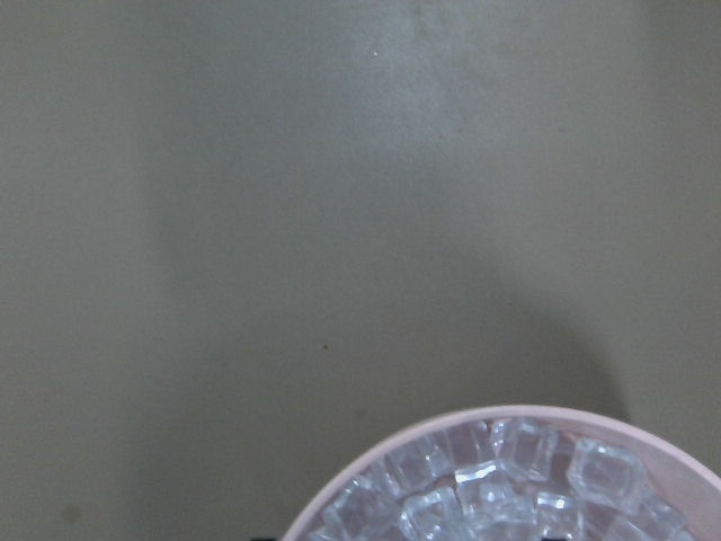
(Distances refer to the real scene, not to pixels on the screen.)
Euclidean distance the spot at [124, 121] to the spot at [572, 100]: 25 cm
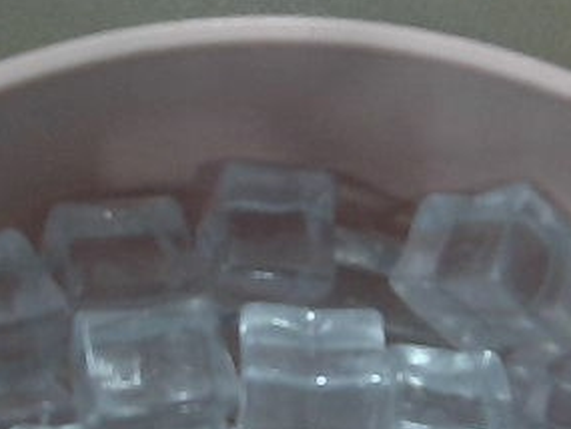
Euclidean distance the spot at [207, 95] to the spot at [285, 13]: 10 cm
